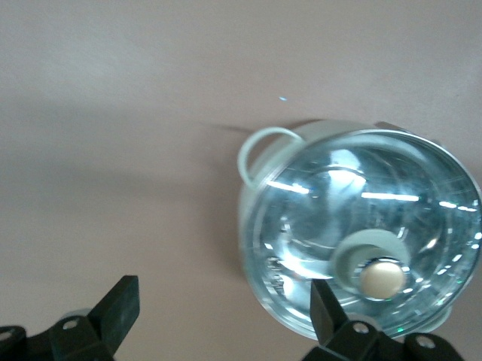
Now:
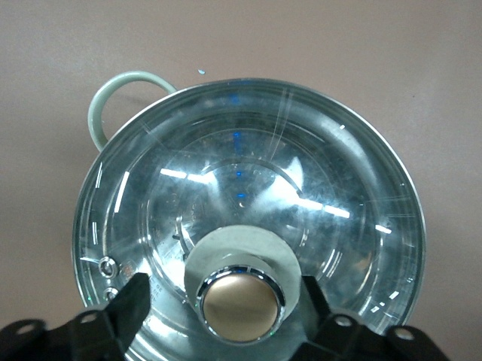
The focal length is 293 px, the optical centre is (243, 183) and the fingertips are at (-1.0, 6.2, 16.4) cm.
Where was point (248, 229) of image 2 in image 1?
[373, 231]
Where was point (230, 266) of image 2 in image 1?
[376, 257]
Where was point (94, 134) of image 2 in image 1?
[245, 175]
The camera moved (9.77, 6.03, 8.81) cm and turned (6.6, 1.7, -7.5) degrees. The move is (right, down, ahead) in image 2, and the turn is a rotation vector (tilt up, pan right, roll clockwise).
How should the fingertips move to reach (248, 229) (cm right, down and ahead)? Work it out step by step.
Same point in image 1: (373, 231)
Lens distortion: small
Without the rotation = (373, 231) rotated by (-6.6, -1.7, 7.5) degrees = (357, 282)
Parallax in x = 357 - 248 = 109 px
Pixels from centre = 357 - 243 = 114 px
Depth = (focal length * move right - pixels from centre * move ahead) / parallax = (293 * 9.77 - 114 * 8.81) / 109 = (2862.61 - 1004.34) / 109 = 1858.27 / 109 = 17.0 cm
Right of the camera = (x - centre x) * depth / focal length = (248 - 243) * 17.0 / 293 = 0.3 cm
Down from the camera = (y - centre y) * depth / focal length = (229 - 183) * 17.0 / 293 = 2.7 cm
Offset = (right, down, depth) - fingertips = (0.3, 2.7, 17.0) - (-1.0, 6.2, 16.4) = (1.3, -3.5, 0.6) cm
Would closing now pinch that exact spot? no
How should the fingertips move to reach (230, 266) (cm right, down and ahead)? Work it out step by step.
Same point in image 1: (376, 257)
Lens distortion: small
Without the rotation = (376, 257) rotated by (-6.6, -1.7, 7.5) degrees = (357, 310)
Parallax in x = 357 - 230 = 127 px
Pixels from centre = 357 - 243 = 114 px
Depth = (focal length * move right - pixels from centre * move ahead) / parallax = (293 * 9.77 - 114 * 8.81) / 127 = (2862.61 - 1004.34) / 127 = 1858.27 / 127 = 14.6 cm
Right of the camera = (x - centre x) * depth / focal length = (230 - 243) * 14.6 / 293 = -0.6 cm
Down from the camera = (y - centre y) * depth / focal length = (266 - 183) * 14.6 / 293 = 4.1 cm
Offset = (right, down, depth) - fingertips = (-0.6, 4.1, 14.6) - (-1.0, 6.2, 16.4) = (0.4, -2.1, -1.8) cm
Would closing now pinch that exact spot? no
